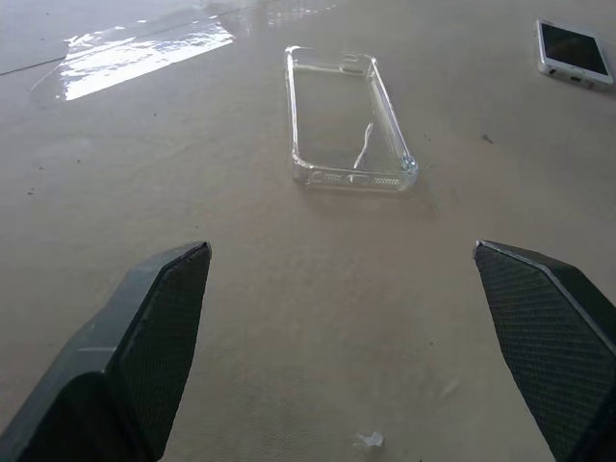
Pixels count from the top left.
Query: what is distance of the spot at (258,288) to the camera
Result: 5.3 inches
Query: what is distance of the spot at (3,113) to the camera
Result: 6.9 inches
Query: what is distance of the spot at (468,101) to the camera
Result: 9.6 inches
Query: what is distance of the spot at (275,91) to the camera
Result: 8.6 inches
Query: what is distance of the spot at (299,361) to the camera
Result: 4.7 inches
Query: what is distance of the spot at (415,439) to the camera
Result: 4.3 inches
